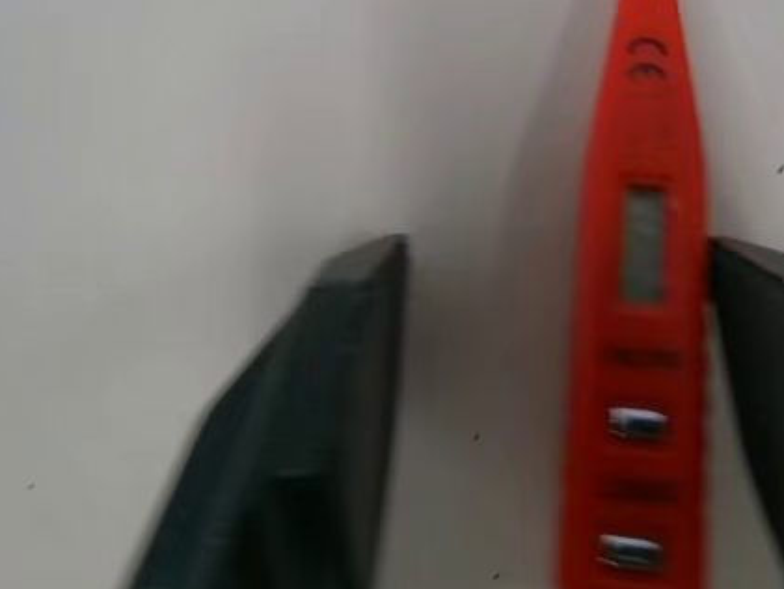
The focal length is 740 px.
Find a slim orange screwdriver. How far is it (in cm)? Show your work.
Position in the image: (645, 278)
Edges: (579, 240), (706, 241)
Apparent size = sqrt((706 - 579)^2 + (241 - 240)^2) = 127 px
Physical size: about 1.6 cm
Distance = focal length * physical size / apparent size = 740 * 1.6 / 127 = 9.3 cm
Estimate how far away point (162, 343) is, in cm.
10.2
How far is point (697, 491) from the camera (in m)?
0.087
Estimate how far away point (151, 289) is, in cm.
10.4
